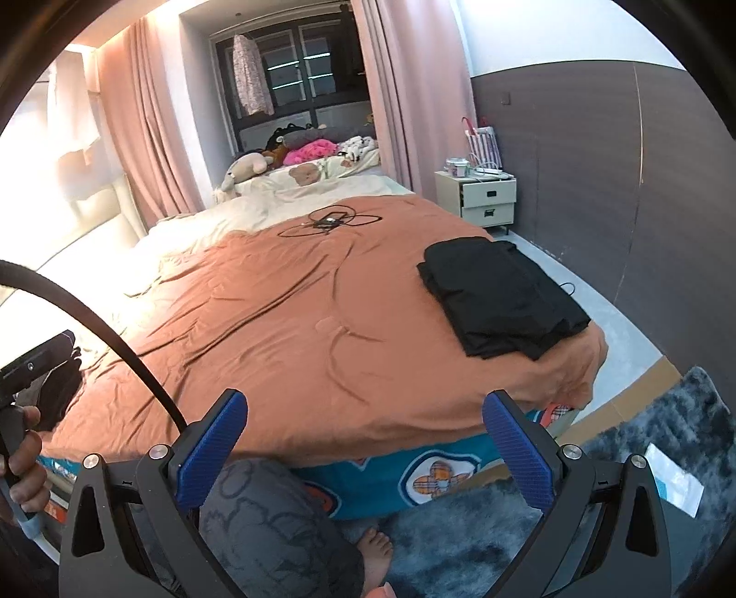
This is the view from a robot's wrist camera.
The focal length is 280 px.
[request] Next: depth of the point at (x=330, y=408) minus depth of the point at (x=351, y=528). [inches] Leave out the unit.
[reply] -4.2
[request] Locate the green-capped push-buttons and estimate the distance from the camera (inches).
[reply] Green-capped push-buttons not visible.
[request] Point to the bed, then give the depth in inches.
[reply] (x=276, y=331), 19.9 inches
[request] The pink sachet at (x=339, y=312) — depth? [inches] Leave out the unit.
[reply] Not in frame.
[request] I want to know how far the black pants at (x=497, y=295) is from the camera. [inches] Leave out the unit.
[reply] 16.6
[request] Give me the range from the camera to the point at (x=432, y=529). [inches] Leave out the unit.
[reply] 18.6
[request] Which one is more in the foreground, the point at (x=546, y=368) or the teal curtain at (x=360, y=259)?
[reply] Not in this picture.
